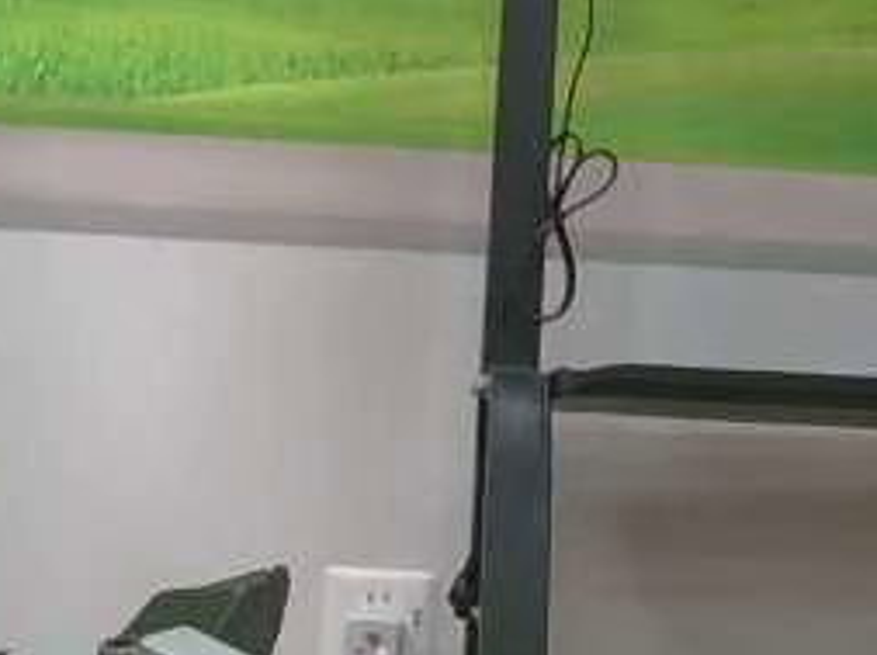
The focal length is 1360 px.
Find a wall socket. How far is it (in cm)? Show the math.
Pixel: (379, 611)
Edge pixels: (324, 632), (435, 632)
Size in pixels = 435 - 324 = 111 px
Real size ≈ 8.6 cm
Distance = focal length × real size / size in pixels = 1360 × 8.6 / 111 = 105.4 cm
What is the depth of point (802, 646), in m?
1.083
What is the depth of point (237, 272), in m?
1.083
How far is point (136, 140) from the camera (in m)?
1.088
